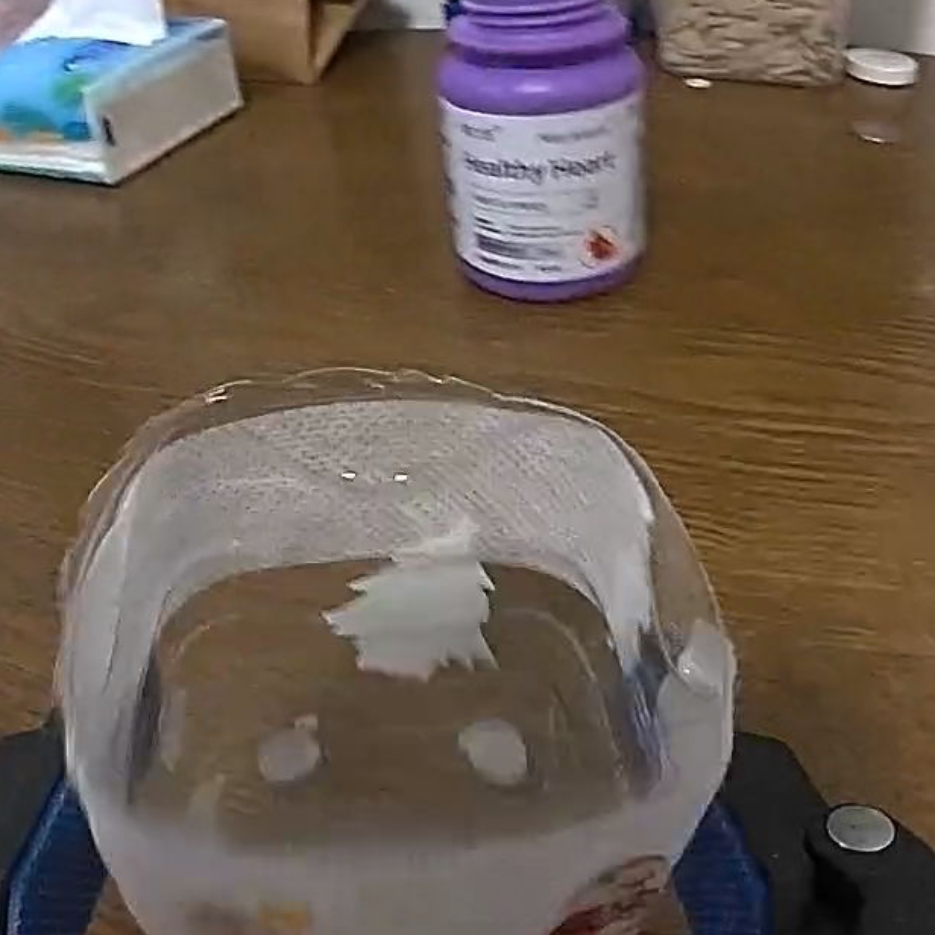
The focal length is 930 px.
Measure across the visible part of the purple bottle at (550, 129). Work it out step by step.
True size: about 6.2 cm
Opposite edges: (440, 129), (644, 129)
Size in the image = 644 - 440 = 204 px
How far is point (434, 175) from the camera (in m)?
0.382
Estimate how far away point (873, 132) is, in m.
0.369
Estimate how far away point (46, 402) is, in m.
0.288
